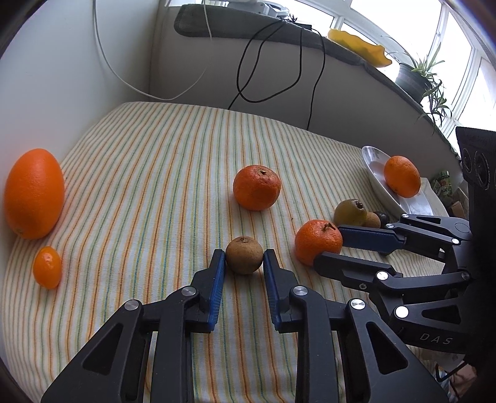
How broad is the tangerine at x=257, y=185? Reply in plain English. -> Maybe 3.8 centimeters.
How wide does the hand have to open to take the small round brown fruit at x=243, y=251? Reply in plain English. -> Around 2.3 centimeters across.
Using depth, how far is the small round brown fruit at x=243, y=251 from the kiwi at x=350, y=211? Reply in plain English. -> Around 11.1 centimeters.
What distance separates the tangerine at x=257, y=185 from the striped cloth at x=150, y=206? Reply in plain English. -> Best guess: 8.5 centimeters.
